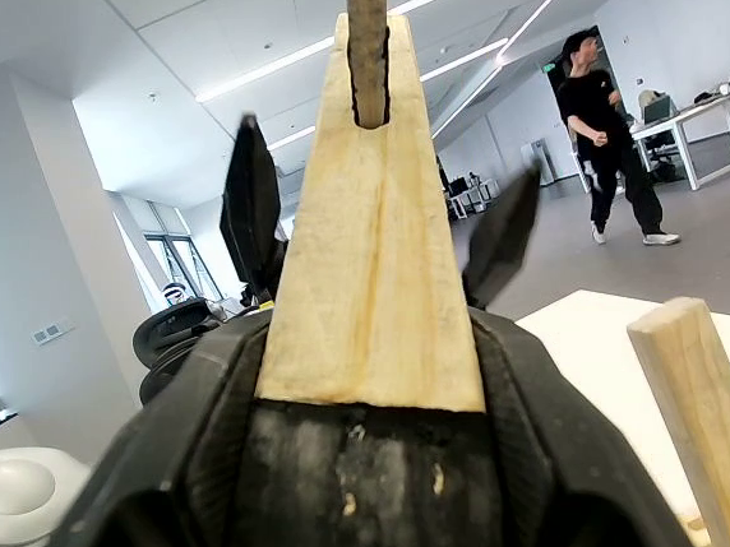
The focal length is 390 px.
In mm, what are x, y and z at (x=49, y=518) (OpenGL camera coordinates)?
(-192, -149, -231)

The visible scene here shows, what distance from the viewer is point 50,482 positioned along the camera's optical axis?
0.819 feet

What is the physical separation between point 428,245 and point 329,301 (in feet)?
0.084

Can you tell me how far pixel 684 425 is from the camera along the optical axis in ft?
0.611

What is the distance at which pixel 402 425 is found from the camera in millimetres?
64

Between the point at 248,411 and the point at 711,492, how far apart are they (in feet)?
0.783

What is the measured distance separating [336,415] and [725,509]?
231 mm

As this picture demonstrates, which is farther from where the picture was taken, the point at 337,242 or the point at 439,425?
the point at 337,242

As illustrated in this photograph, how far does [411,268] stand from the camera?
0.083 m

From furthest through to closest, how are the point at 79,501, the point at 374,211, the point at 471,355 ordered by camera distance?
the point at 374,211, the point at 471,355, the point at 79,501

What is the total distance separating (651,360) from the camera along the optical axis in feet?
0.635

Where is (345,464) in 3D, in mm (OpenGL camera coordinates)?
(-3, -31, -62)

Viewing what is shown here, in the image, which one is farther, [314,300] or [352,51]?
[352,51]

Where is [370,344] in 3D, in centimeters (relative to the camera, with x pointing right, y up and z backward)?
(0.1, -1.4, -7.3)

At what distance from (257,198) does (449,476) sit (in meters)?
0.122

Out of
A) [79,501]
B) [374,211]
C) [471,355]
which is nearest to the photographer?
[79,501]

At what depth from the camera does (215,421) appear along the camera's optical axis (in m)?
0.058

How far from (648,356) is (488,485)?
0.186 metres

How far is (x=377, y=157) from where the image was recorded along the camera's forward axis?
104 millimetres

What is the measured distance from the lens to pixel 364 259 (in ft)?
0.280

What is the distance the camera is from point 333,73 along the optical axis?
0.431 ft

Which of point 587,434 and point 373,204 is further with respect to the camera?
point 373,204

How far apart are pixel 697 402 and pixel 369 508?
0.686 ft
